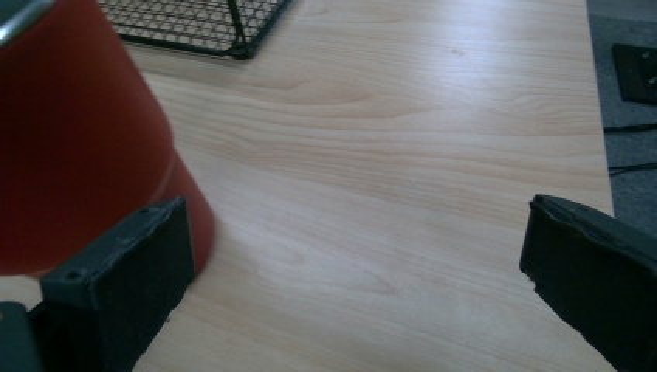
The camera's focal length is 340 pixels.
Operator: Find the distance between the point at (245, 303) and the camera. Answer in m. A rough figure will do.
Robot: That's 0.16 metres.
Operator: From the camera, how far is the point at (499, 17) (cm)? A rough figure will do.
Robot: 28 centimetres, roughly.
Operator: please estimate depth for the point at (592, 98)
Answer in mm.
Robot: Looks like 220 millimetres.
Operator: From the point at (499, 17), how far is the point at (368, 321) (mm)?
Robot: 268 millimetres
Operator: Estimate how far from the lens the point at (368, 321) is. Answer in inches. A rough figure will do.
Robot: Somewhere near 6 inches.
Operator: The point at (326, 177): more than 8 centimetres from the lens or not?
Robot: yes
